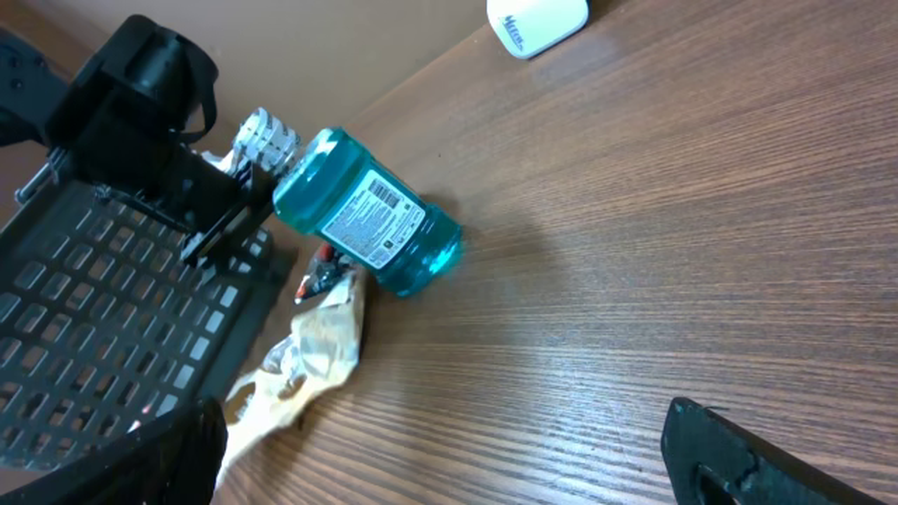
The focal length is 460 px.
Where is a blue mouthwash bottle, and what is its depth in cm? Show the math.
Position in the image: (344, 201)
Opposite edges: (297, 163), (437, 275)
Size in the image = √((437 - 297)² + (275 - 163)²) = 179 px
Physical size ≈ 13.4 cm
Distance = focal length × physical size / size in the image = 460 × 13.4 / 179 = 34.4 cm
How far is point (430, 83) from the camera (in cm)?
64.0
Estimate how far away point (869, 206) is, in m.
0.176
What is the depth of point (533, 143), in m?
0.369
